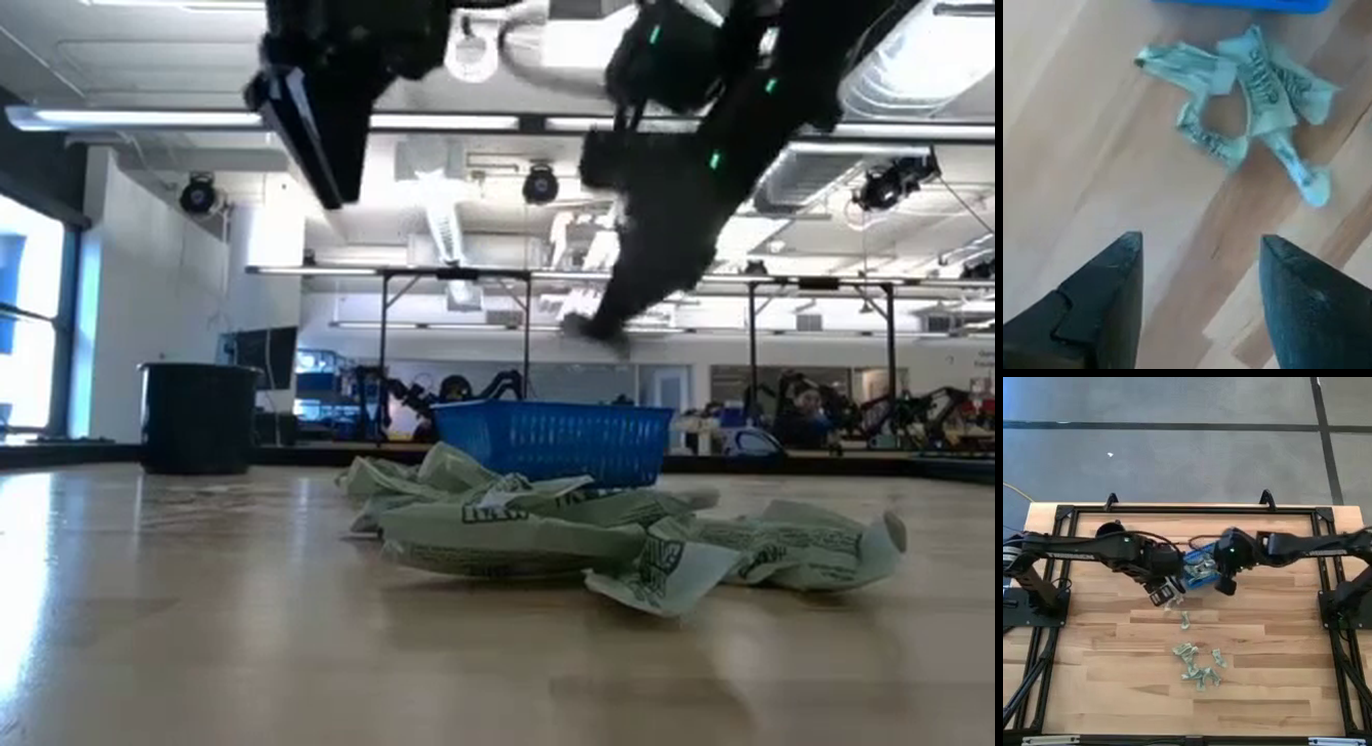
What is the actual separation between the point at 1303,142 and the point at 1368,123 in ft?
0.125

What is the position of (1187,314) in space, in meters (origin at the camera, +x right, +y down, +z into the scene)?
(0.000, 0.084, 0.296)

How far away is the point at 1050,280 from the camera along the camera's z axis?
304 millimetres

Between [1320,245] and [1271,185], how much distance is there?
0.047 metres

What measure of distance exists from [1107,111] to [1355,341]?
0.239m

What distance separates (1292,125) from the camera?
26.5 cm

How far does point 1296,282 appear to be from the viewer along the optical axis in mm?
91

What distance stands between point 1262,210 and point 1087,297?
0.715 feet

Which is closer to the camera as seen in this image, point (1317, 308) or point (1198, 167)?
point (1317, 308)

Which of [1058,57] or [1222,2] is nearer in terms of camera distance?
[1222,2]

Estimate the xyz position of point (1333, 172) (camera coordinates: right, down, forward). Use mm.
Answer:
(86, -8, 276)

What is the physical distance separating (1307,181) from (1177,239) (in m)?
0.088

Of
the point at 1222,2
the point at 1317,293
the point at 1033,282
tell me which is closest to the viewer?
the point at 1317,293

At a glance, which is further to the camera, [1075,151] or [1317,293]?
[1075,151]

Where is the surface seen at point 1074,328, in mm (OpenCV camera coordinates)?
(-16, 20, 65)

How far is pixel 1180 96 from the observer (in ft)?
0.922

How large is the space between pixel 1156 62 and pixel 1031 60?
8.2 cm

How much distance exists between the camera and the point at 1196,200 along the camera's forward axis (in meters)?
0.287

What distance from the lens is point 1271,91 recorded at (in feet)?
0.852

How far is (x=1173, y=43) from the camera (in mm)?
277

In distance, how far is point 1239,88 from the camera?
276 millimetres

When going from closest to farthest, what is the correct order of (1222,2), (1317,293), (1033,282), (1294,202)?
1. (1317,293)
2. (1222,2)
3. (1294,202)
4. (1033,282)

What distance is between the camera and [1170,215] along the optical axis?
290mm
